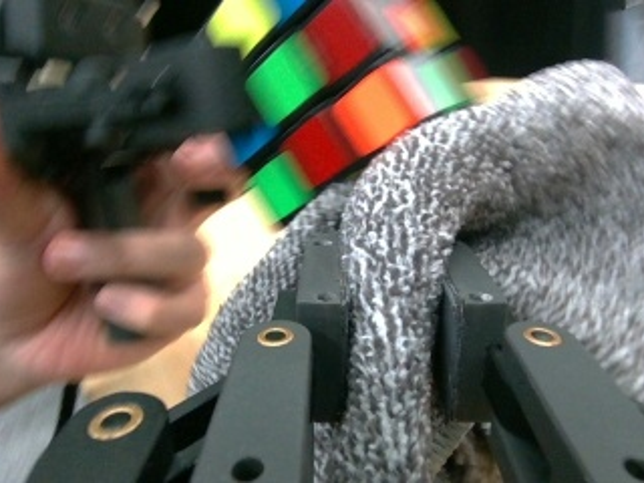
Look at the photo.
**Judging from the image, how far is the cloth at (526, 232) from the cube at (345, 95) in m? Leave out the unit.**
0.058

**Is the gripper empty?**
No, it's holding cloth.

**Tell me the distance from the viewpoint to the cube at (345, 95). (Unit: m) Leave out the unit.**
0.100

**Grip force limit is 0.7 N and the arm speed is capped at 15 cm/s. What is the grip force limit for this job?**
0.7 N

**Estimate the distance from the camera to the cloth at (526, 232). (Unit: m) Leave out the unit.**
0.111

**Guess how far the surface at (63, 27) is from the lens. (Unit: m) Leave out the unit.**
0.165

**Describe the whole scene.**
A speckled grey cloth is pinched between the jaws of a dark gripper in the foreground. Behind it is a blurry puzzle cube with brightly coloured tiles, and on the left a hand grips a black device. A light tan surface shows in between.

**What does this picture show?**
A dark gripper holds a fuzzy grey cloth, with a colourful puzzle cube behind it and a person's hand on a black device at the left.

